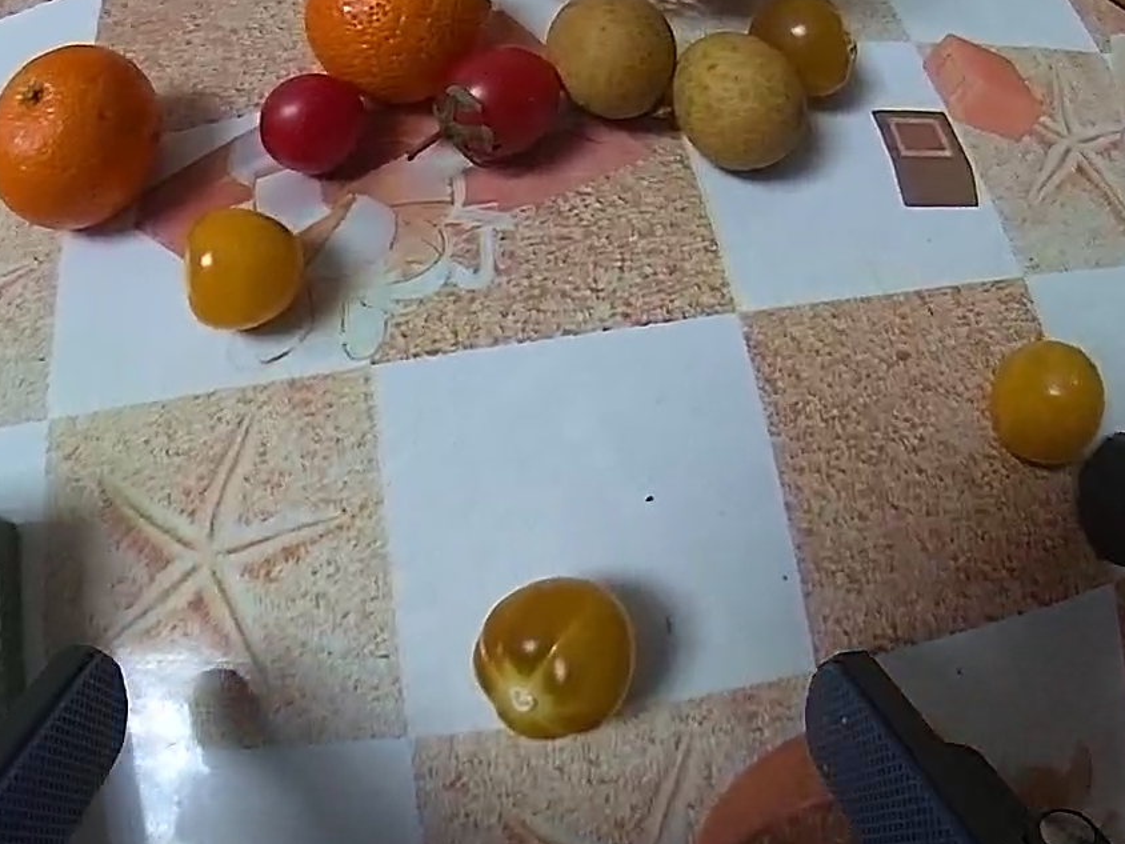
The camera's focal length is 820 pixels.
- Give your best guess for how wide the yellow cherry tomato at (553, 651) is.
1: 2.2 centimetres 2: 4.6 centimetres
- 1
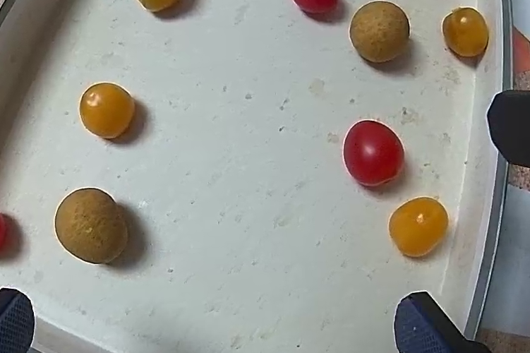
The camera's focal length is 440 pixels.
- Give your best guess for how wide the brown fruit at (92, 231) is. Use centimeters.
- 2.8 centimetres
